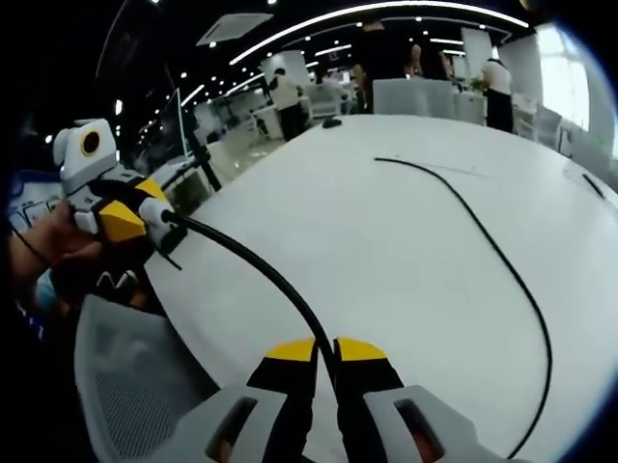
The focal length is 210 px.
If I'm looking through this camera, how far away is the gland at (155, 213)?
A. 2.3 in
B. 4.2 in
B
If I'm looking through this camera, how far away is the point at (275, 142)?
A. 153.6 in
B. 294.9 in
A
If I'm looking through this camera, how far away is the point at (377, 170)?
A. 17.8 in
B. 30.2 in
A
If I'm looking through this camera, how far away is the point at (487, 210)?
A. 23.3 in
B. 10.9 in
B
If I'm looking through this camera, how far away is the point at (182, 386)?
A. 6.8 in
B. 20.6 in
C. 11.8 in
A
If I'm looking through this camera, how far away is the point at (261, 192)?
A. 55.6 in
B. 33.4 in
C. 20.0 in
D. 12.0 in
C
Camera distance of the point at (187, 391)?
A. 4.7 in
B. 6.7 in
B
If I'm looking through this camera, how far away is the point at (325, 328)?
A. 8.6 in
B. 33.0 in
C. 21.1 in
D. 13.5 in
A
